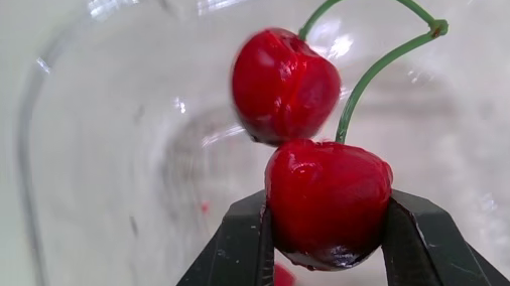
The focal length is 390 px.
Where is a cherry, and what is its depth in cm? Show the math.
Pixel: (284, 85)
Edges: (237, 56), (320, 124)
Apparent span = sqrt((320 - 237)^2 + (124 - 56)^2) = 107 px
Real span ≈ 2.8 cm
Depth = focal length * real span / apparent span = 390 * 2.8 / 107 = 10.2 cm
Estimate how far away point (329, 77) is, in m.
0.101
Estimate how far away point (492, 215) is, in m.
0.161
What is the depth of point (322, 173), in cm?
8.2
